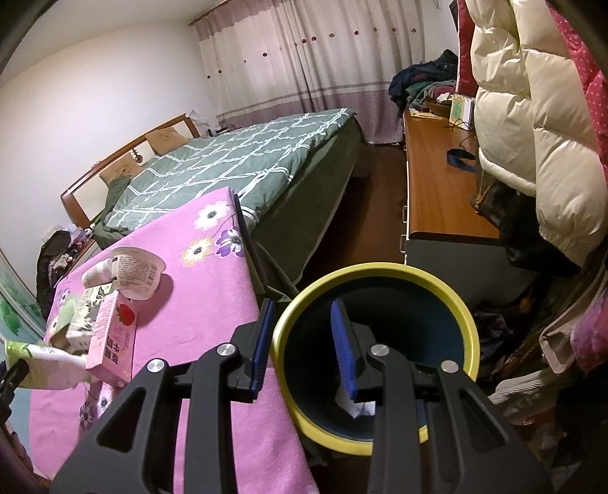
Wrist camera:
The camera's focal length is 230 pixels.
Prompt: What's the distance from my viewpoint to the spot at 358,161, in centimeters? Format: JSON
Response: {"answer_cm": 229.5}

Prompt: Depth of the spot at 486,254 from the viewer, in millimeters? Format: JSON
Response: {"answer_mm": 445}

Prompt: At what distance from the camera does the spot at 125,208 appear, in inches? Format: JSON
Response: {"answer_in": 55.3}

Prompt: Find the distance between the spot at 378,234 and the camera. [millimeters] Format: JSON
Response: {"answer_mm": 1460}

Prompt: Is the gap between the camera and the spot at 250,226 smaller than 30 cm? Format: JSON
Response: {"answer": false}

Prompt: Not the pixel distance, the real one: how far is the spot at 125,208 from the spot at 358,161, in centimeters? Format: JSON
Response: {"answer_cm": 223.1}

